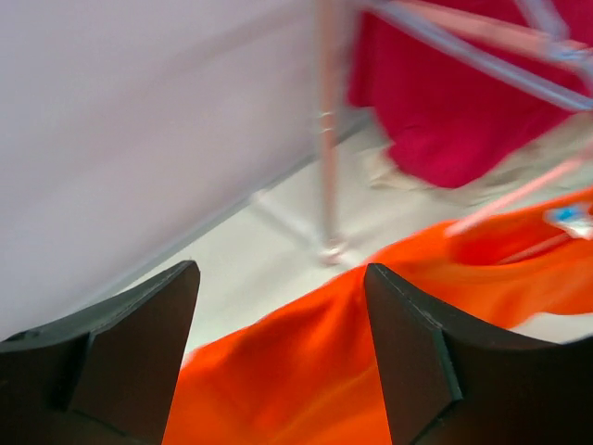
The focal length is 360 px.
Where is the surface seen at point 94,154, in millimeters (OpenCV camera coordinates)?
(-275, -103, 498)

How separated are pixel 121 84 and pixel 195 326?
363 mm

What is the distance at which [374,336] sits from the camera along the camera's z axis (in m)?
0.133

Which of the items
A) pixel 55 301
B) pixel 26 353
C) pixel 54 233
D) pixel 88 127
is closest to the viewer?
pixel 26 353

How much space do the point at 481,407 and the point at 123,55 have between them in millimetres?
524

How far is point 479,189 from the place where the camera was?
0.639 m

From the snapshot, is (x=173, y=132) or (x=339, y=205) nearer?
(x=173, y=132)

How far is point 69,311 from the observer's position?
61.7cm

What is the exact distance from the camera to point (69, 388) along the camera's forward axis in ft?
0.217

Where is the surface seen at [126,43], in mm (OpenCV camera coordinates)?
(-207, -231, 447)

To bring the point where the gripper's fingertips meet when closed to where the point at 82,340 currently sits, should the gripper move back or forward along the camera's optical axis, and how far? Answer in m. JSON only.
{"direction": "back", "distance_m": 0.078}

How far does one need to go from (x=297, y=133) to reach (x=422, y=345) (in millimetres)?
682

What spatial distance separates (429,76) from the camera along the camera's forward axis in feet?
1.920

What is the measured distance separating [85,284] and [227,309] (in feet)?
0.819

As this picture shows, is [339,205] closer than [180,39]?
No

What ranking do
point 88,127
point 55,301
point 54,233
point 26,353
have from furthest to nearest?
point 55,301 → point 54,233 → point 88,127 → point 26,353

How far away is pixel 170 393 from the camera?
0.392 ft

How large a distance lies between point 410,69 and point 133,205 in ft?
1.658

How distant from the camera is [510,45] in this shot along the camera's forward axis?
1.476 ft

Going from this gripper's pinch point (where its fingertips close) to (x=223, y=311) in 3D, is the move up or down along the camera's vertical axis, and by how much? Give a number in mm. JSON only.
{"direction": "down", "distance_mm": 115}

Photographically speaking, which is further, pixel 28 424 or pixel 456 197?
pixel 456 197

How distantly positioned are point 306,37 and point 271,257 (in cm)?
38.0

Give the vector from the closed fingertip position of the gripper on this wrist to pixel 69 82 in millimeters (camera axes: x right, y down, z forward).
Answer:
(-264, -193, 281)

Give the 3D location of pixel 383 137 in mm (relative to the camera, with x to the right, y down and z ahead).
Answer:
(196, -196, 784)

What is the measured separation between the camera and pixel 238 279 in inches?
24.00

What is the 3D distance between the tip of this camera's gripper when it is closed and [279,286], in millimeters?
451

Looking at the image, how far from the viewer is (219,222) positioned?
695mm
